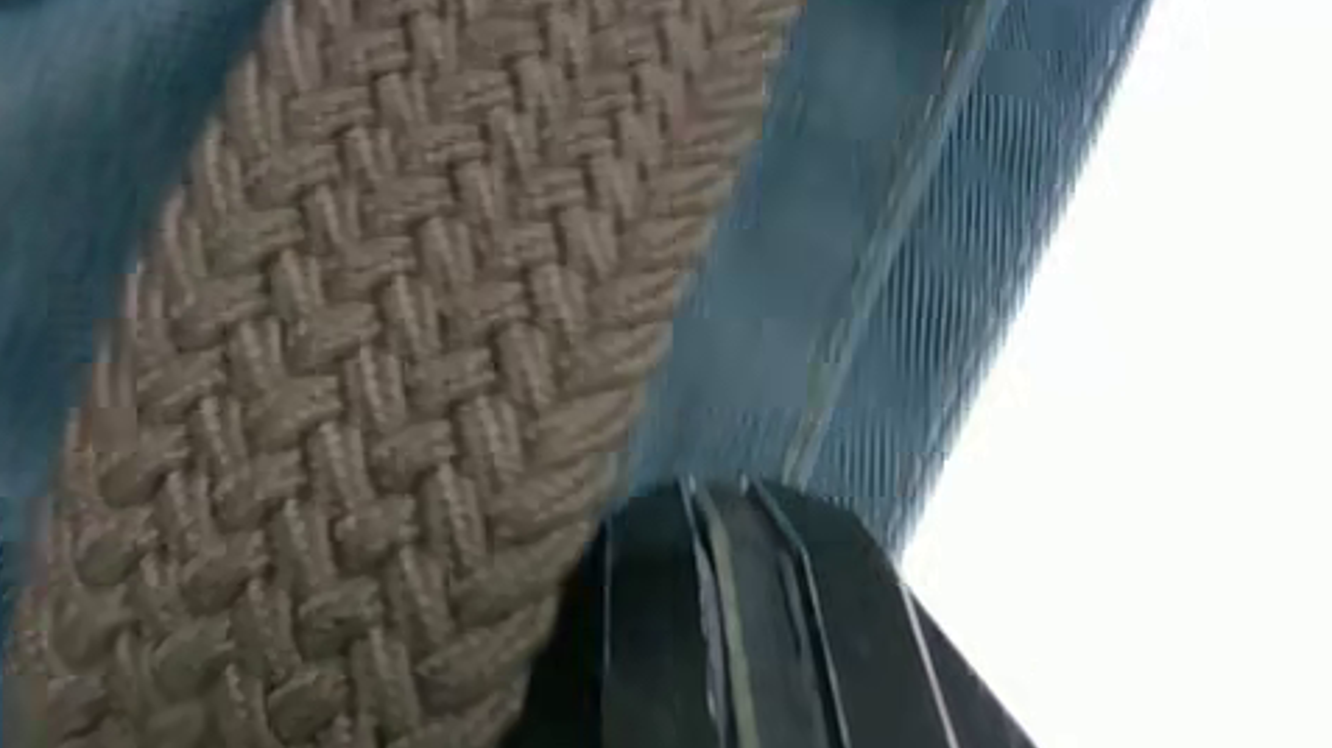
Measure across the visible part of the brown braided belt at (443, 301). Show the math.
Physical size: about 3.1 cm
Endpoints: (176, 192), (644, 383)
Size in the image = sqrt((644 - 176)^2 + (383 - 192)^2) = 505 px
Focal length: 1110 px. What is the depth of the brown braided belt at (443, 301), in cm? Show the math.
Depth = focal length * physical size / size in the image = 1110 * 3.1 / 505 = 6.8 cm
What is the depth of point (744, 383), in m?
0.100
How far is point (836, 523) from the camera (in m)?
0.073
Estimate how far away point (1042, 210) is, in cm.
11.6
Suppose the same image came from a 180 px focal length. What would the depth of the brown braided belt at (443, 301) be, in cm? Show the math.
Depth = focal length * physical size / size in the image = 180 * 3.1 / 505 = 1.1 cm
